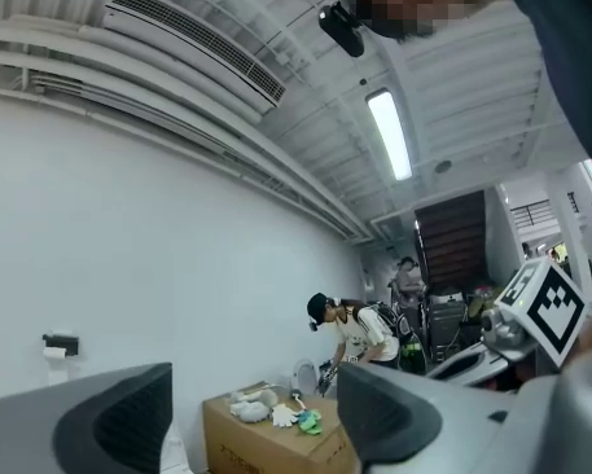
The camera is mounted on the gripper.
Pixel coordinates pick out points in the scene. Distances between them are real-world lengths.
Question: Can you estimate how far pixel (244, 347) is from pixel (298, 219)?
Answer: Around 5.7 feet

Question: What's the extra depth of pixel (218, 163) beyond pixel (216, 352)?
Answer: Around 1.5 feet

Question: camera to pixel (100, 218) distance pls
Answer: Around 2.6 feet

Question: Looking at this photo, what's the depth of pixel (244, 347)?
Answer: Around 4.2 feet

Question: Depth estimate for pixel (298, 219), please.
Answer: Around 8.5 feet

